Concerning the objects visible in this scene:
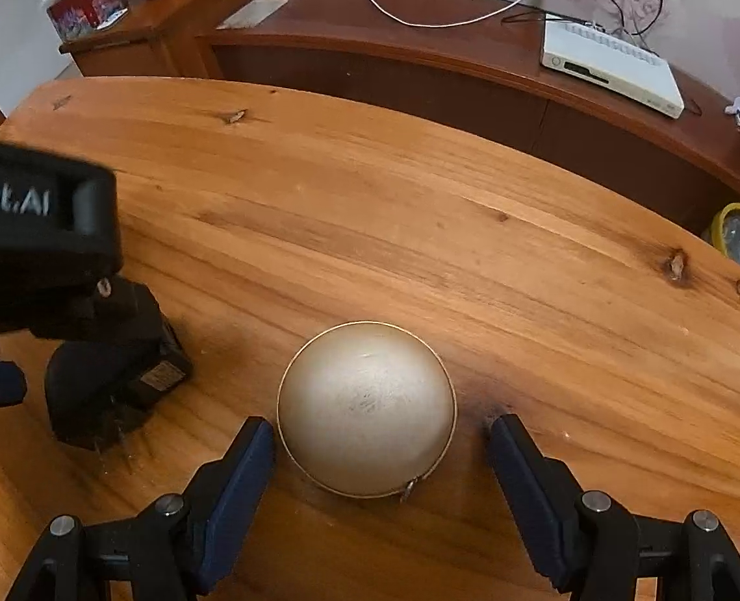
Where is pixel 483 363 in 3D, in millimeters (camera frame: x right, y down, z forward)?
(38, 21, 130)

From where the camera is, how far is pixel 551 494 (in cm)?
7.5

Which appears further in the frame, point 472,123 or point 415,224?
point 472,123

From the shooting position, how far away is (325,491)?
0.115 metres

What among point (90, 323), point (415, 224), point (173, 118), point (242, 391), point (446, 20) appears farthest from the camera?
point (446, 20)

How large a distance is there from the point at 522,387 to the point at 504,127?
2.625ft

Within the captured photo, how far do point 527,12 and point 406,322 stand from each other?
1.051 m

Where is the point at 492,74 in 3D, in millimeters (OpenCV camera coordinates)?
(231, -440, 661)

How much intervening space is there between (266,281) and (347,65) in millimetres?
821

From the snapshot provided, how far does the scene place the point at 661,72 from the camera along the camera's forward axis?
0.606 m

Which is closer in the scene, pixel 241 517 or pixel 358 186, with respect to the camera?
pixel 241 517

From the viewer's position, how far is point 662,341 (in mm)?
128

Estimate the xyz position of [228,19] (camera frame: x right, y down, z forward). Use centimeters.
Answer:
(-37.9, -74.7, 82.1)

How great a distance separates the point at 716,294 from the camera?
5.31 inches

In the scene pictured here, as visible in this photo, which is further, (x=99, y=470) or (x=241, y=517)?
(x=99, y=470)

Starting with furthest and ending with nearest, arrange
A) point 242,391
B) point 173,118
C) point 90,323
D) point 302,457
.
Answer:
point 173,118, point 242,391, point 302,457, point 90,323

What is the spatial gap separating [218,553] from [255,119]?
190 millimetres

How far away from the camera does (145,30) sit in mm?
675

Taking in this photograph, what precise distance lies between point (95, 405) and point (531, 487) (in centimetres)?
13.0

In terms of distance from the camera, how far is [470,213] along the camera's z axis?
154 millimetres

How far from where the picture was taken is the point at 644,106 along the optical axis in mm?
608

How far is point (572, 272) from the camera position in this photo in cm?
14.2

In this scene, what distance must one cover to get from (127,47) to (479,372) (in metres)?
1.119
